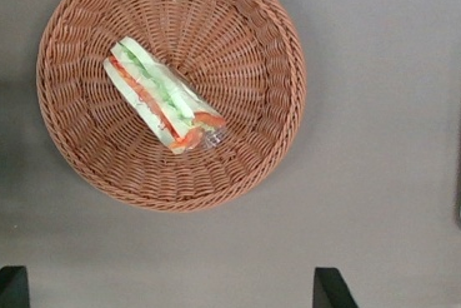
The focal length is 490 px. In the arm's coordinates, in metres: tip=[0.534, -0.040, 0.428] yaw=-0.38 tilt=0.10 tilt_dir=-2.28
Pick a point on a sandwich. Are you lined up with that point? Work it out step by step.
Sandwich: at (163, 95)
Where the gripper would land: (208, 73)
Offset right in the picture ≈ -0.044 m
Offset up in the picture ≈ -0.009 m
Picture right, in the arm's axes = (cos(yaw), sin(yaw)) = (cos(-0.38), sin(-0.38)) = (0.929, -0.371)
Picture up, in the arm's axes = (-sin(yaw), cos(yaw)) = (0.371, 0.929)
Move = offset right · picture right + offset up · picture up = -0.044 · (0.929, -0.371) + (-0.009) · (0.371, 0.929) = (-0.044, 0.008) m
Goal = tip + move = (0.534, -0.040) + (-0.044, 0.008) = (0.490, -0.032) m
Distance to move = √((-0.044)² + 0.008²) = 0.045 m
Lined up (within 0.02 m)? 0.045 ≥ 0.02, so no
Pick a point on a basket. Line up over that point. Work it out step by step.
Basket: at (78, 14)
Where the gripper would land: (208, 73)
Offset right in the picture ≈ -0.140 m
Offset up in the picture ≈ 0.070 m
Picture right, in the arm's axes = (cos(yaw), sin(yaw)) = (cos(-0.38), sin(-0.38)) = (0.929, -0.371)
Picture up, in the arm's axes = (-sin(yaw), cos(yaw)) = (0.371, 0.929)
Move = offset right · picture right + offset up · picture up = -0.140 · (0.929, -0.371) + 0.070 · (0.371, 0.929) = (-0.104, 0.117) m
Goal = tip + move = (0.534, -0.040) + (-0.104, 0.117) = (0.430, 0.077) m
Distance to move = √((-0.104)² + 0.117²) = 0.157 m
Lined up before the move (within 0.02 m)? 0.157 ≥ 0.02, so no
